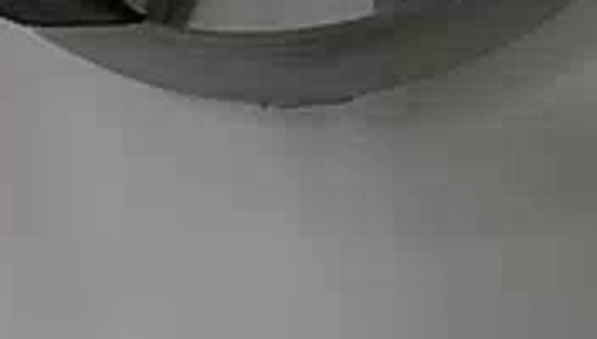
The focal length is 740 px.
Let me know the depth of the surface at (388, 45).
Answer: 21.0 centimetres
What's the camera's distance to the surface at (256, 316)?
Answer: 25.8 centimetres
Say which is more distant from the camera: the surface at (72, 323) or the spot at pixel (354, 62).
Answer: the surface at (72, 323)
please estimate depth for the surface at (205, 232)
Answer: 26.9 centimetres
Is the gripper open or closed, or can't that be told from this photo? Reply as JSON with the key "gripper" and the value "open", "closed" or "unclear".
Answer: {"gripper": "unclear"}
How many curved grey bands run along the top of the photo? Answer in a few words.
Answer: Just one
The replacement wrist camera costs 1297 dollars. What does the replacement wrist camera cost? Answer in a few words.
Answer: 1297 dollars
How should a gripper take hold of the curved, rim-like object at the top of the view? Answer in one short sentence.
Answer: Approach slowly and grip it gently across its curved edge.
